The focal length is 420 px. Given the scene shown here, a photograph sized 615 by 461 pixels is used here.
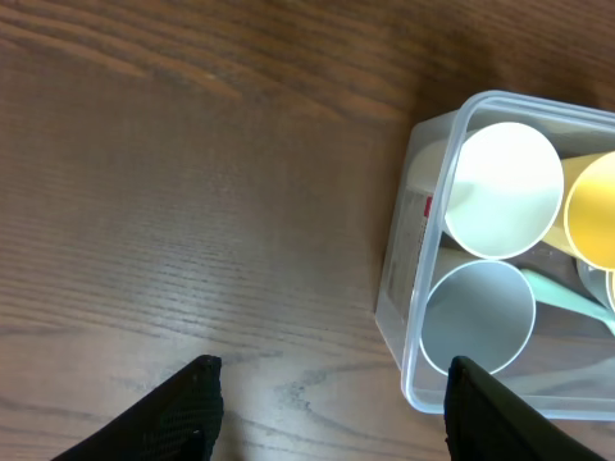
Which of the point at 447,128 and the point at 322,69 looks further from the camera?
the point at 322,69

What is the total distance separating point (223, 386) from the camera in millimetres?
327

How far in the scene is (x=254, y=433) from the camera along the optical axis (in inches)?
13.34

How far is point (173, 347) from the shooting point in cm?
31.6

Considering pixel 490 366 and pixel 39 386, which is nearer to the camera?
pixel 490 366

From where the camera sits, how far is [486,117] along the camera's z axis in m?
0.221

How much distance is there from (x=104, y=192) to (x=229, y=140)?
92 mm

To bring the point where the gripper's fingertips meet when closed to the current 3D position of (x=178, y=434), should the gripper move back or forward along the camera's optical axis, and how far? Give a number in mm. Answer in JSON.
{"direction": "back", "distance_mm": 22}

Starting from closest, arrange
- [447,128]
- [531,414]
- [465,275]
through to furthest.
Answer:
[531,414] < [447,128] < [465,275]

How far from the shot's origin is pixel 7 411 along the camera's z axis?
0.309 metres

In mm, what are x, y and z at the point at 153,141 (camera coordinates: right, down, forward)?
(-104, -60, 286)

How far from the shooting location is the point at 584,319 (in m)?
0.359

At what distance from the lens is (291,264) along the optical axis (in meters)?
0.315

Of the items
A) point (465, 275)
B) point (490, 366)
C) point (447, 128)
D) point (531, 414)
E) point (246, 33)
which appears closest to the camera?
point (531, 414)

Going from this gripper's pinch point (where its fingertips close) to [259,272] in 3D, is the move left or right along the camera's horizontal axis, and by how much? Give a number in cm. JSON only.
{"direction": "left", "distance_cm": 3.9}

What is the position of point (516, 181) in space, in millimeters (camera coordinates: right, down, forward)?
(124, -29, 239)

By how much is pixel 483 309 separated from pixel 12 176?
1.071ft

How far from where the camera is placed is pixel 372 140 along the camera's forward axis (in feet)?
1.000

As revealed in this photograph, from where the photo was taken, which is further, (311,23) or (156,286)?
(156,286)

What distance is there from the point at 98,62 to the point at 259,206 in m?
0.139

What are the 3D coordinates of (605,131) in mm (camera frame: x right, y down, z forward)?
(169, -56, 226)

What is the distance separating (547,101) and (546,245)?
167mm

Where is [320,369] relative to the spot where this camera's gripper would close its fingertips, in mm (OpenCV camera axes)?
(7, 78, 241)

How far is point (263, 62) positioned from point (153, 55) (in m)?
0.071

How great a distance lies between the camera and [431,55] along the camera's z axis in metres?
0.298

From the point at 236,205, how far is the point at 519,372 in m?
0.287

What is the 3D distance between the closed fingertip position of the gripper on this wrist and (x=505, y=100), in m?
0.182
